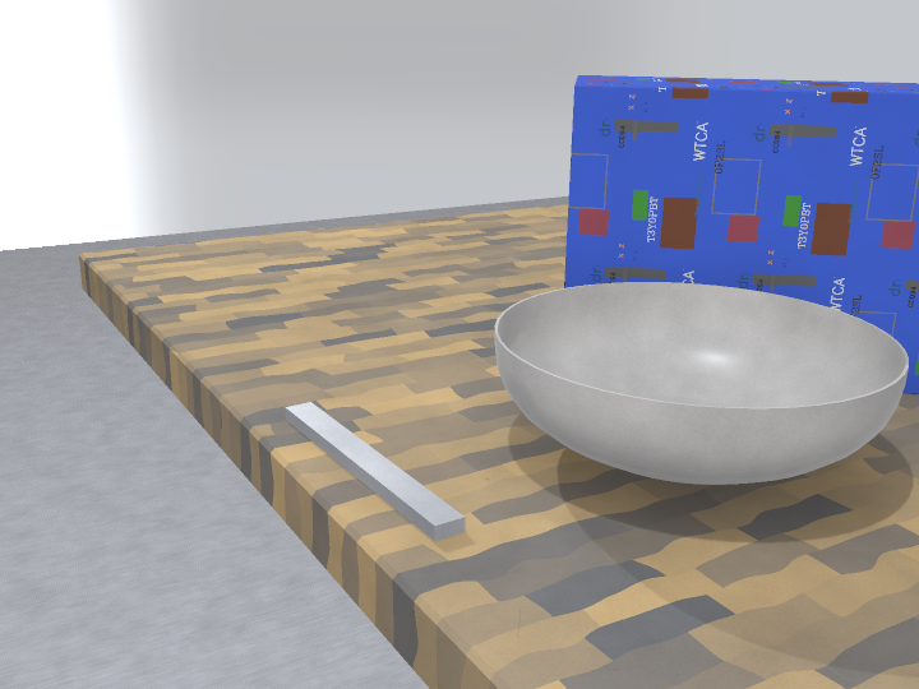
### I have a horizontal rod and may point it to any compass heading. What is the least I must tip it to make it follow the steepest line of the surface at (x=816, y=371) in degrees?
About 48°.

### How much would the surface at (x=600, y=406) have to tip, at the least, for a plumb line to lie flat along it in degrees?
About 3°.

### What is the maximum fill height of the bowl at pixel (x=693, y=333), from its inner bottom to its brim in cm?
About 5 cm.

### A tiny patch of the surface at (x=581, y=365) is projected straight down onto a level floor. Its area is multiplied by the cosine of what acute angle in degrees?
About 37°.

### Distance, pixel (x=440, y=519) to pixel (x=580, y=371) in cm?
About 14 cm.

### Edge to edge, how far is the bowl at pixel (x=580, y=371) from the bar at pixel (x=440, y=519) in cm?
About 5 cm.

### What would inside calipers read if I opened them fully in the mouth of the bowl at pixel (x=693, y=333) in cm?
About 16 cm.

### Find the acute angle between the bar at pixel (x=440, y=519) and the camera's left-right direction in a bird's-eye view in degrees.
About 57°.

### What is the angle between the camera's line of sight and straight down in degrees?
About 71°.

